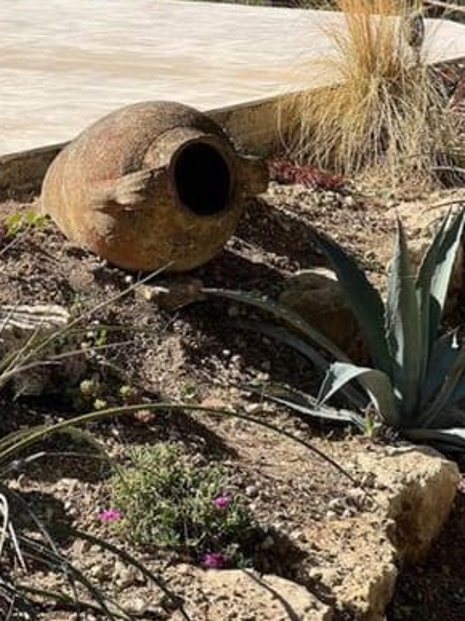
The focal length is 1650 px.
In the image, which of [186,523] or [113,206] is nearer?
[186,523]

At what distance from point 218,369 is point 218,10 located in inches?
196

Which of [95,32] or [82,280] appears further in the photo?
[95,32]

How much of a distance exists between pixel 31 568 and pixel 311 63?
3942 millimetres

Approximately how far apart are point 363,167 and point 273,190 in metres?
0.57

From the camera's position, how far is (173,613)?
3354 millimetres

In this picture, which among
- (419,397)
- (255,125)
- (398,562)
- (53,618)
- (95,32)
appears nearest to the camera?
(53,618)

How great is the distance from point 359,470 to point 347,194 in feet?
7.13

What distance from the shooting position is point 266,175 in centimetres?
516

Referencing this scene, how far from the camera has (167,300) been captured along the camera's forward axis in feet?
16.3

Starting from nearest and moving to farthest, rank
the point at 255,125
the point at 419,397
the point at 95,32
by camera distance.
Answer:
the point at 419,397 < the point at 255,125 < the point at 95,32

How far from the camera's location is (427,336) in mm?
4972

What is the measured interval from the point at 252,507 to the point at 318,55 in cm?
369

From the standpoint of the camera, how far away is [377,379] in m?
4.73

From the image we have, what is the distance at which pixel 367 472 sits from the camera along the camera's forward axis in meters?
4.42

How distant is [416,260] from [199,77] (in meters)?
1.53

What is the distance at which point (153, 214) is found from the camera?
4800 millimetres

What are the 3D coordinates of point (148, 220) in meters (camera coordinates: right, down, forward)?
(-0.25, -0.26, 4.81)

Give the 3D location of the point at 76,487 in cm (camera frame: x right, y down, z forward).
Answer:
(-37, 42, 389)

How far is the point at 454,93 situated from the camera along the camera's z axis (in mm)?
7260

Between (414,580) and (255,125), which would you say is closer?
(414,580)

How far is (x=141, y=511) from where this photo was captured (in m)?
3.72

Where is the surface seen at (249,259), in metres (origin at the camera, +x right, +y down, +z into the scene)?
(0.06, -0.17, 5.59)
